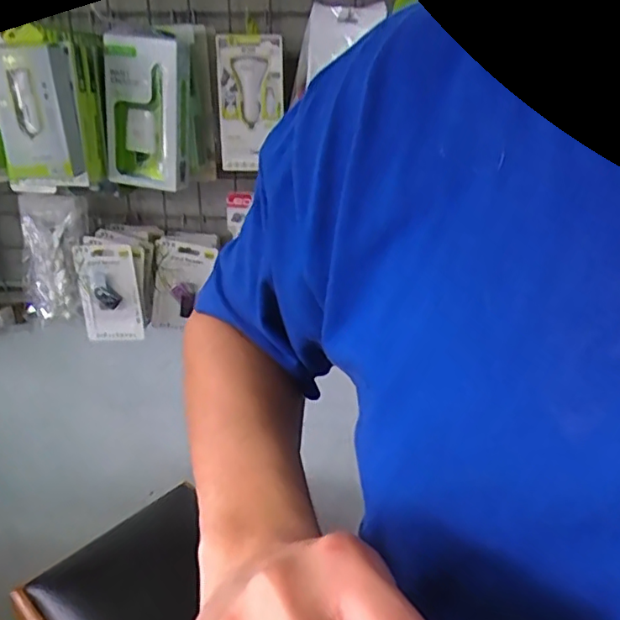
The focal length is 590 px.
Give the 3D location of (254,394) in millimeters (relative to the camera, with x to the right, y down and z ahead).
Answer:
(-34, 51, 358)

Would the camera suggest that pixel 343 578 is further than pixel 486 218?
No

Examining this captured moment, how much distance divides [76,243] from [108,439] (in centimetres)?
48.5

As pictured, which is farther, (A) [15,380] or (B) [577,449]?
(A) [15,380]

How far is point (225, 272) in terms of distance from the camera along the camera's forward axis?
381 mm

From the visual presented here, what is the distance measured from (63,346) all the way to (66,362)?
0.04 meters

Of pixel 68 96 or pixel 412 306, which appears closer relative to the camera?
pixel 412 306

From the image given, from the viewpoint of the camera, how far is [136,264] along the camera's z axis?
2.569 ft

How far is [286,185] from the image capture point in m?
0.29

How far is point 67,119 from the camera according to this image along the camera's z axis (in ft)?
1.92

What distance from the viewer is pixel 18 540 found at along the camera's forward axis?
47.52 inches

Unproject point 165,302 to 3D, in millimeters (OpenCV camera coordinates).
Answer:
(-204, -10, 836)

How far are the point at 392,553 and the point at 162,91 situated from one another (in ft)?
1.85

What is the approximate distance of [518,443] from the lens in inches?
7.51

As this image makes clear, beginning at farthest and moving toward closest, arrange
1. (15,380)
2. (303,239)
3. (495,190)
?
1. (15,380)
2. (303,239)
3. (495,190)

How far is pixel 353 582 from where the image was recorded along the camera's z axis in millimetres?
179

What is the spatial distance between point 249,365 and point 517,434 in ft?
0.70

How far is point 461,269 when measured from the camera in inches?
8.39

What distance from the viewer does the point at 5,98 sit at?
0.56 meters

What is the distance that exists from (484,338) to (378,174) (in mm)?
85

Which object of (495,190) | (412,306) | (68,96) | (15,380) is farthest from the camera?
(15,380)

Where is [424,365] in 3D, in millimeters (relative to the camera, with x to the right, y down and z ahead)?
(43, 21, 222)

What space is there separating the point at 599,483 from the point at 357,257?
0.13m
